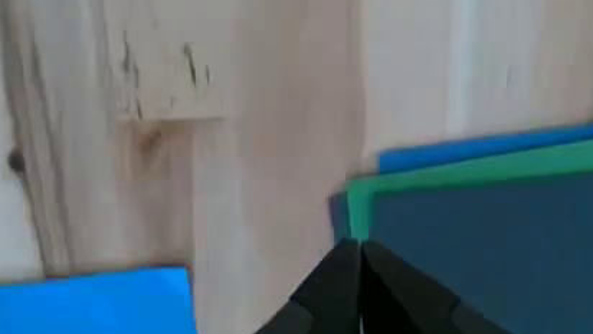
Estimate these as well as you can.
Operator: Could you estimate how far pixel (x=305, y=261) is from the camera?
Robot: 8.1 in
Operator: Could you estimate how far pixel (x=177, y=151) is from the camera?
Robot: 7.3 in
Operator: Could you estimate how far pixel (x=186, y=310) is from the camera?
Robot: 7.9 in
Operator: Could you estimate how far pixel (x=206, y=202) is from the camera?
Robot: 7.6 in
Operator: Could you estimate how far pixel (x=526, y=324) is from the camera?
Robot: 8.9 in
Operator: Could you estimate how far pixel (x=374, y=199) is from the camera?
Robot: 7.9 in
